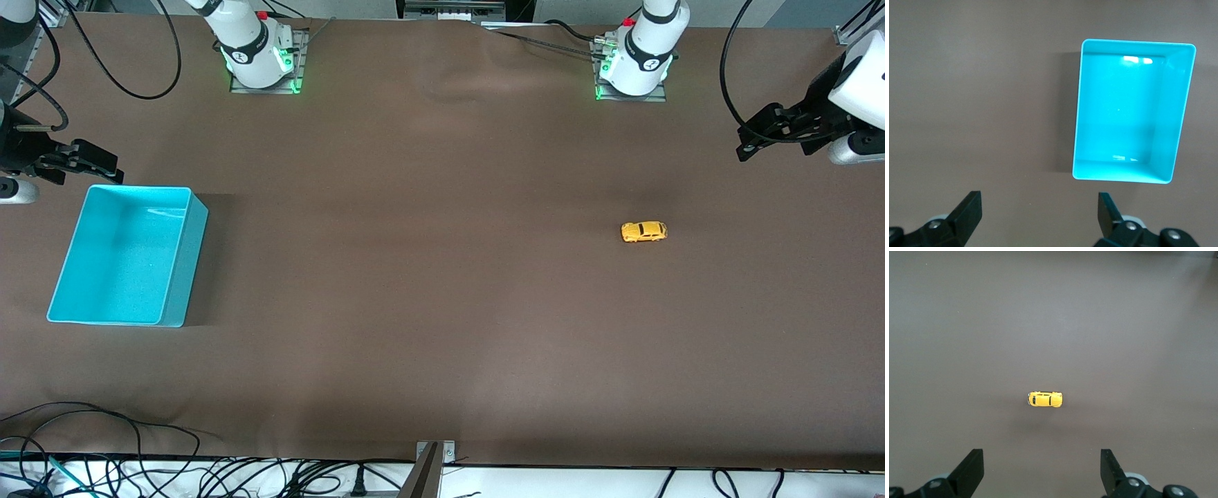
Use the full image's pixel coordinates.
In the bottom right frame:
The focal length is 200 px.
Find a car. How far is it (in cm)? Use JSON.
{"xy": [1045, 399], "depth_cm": 61.3}
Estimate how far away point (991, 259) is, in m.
0.604
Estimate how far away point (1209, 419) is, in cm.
64.5
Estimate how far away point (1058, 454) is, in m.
0.669
